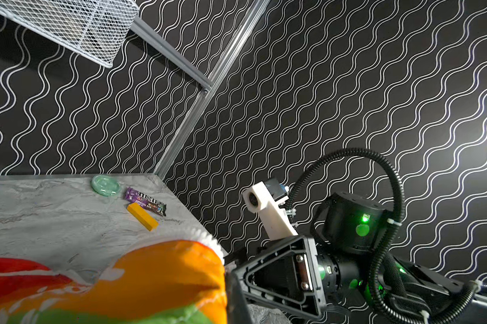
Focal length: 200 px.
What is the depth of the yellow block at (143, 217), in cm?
54.9
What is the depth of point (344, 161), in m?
0.58
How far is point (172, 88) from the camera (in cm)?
66.5
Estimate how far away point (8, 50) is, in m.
0.34
